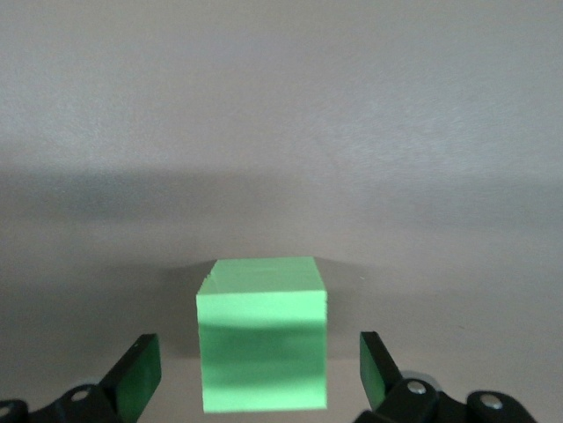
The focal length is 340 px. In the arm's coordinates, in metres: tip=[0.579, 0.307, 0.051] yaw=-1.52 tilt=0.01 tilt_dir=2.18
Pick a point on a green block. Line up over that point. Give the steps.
Green block: pixel (260, 343)
Going straight down, the gripper lands at: (261, 337)
Offset right in the image ≈ 0.000 m
Offset up in the image ≈ 0.000 m
Image right, in the arm's axes = (cos(yaw), sin(yaw)) = (cos(-1.52), sin(-1.52)) = (0.051, -0.999)
Image up, in the arm's axes = (-sin(yaw), cos(yaw)) = (0.999, 0.051)
Move = offset right × image right + offset up × image up = 0.000 × (0.051, -0.999) + 0.000 × (0.999, 0.051) = (0.000, 0.000) m
Target = tip + move = (0.579, 0.307) + (0.000, 0.000) = (0.579, 0.307) m
Distance to move = √(0.000² + 0.000²) = 0.000 m
Lined up before the move (within 0.02 m)? 0.000 < 0.02, so yes
